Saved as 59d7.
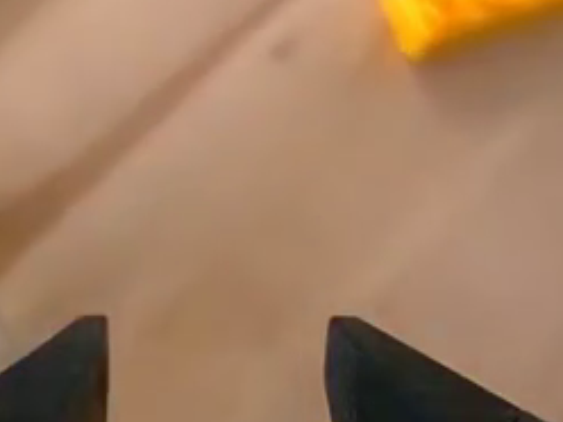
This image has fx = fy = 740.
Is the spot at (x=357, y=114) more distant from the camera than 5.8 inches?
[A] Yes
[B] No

A

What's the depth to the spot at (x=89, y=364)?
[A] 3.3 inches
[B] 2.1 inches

A

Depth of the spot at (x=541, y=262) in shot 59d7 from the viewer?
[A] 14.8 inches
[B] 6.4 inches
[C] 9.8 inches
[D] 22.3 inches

C

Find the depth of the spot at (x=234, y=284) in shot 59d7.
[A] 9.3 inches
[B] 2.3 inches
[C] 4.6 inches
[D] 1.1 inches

A

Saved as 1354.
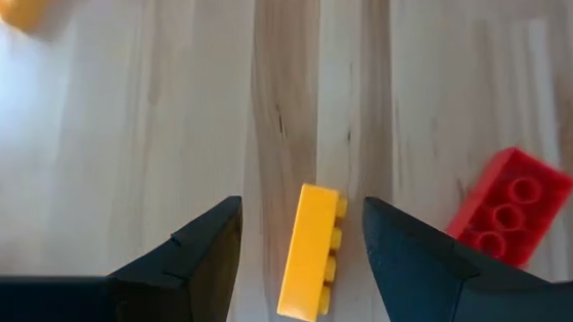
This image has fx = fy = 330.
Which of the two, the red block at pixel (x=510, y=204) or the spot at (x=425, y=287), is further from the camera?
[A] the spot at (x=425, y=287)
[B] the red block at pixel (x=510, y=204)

B

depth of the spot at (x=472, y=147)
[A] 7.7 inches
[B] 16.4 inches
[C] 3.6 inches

A

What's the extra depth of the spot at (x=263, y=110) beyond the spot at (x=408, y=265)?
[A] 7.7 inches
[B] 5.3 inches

B

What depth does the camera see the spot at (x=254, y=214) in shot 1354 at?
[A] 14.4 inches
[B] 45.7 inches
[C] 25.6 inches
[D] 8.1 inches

D

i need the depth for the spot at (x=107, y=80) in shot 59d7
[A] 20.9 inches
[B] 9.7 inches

B

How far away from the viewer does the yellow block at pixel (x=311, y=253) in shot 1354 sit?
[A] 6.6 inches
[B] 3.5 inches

A

